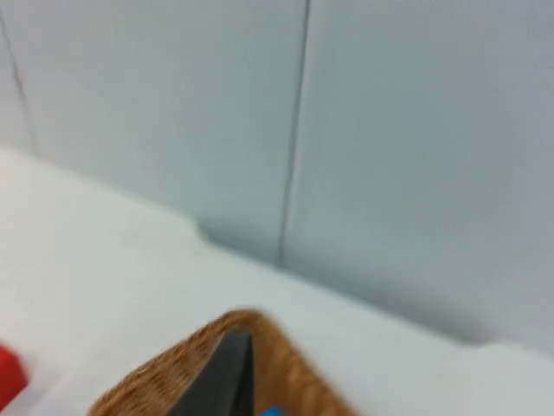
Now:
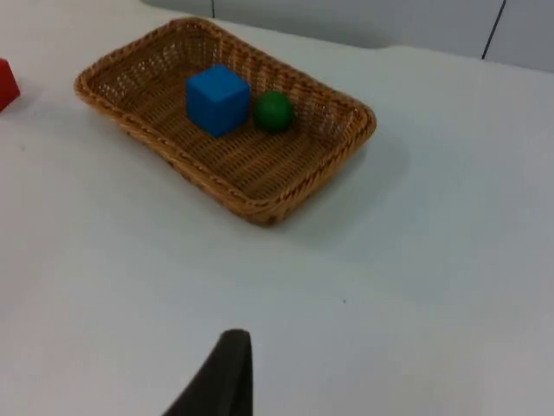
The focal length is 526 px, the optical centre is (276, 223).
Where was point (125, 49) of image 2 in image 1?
[160, 361]
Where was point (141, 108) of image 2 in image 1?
out of view
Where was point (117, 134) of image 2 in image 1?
out of view
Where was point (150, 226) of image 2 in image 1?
out of view
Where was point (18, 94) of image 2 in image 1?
[26, 384]
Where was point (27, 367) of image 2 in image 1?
out of view
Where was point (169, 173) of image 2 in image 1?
out of view
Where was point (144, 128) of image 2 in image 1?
out of view
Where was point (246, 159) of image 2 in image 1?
out of view
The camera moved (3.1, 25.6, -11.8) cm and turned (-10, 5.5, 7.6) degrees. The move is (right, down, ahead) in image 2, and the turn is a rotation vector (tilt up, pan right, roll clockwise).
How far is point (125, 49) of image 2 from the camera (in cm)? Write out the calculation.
Same point in image 1: (160, 361)
Lens distortion: small
With the camera's turn undone = (160, 361) rotated by (10, -5.5, -7.6) degrees = (124, 286)
Disparity in y = 286 − 49 = 237 px
Pixels from centre = 286 − 223 = 63 px
Depth = (focal length × move down − pixels from centre × move ahead) / disparity = (526 × 25.6 − 63 × (-11.8)) / 237 = (13465.6 − (-743.4)) / 237 = 14209 / 237 = 60.0 cm
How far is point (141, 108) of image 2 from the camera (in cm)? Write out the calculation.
Same point in image 1: out of view, so can't triangulate
Depth by eye ≈ 61.6 cm
